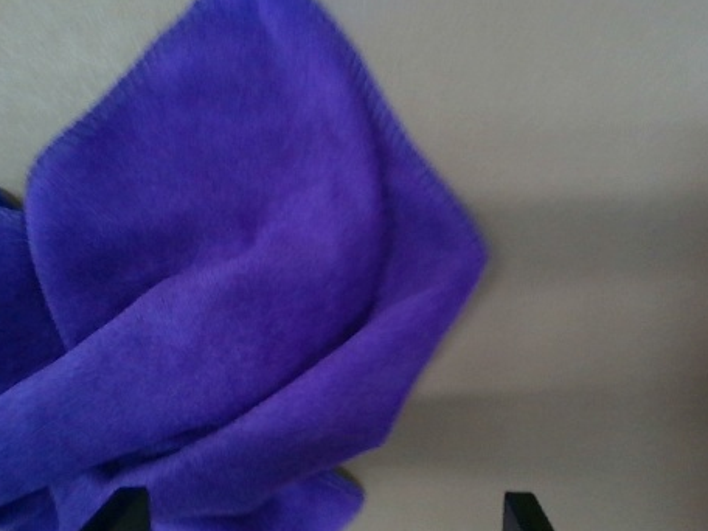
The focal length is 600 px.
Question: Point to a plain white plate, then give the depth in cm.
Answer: not in the image

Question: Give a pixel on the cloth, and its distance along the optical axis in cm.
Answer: x=211, y=329, 20.0 centimetres

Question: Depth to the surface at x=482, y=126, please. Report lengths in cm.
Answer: about 20.9 centimetres

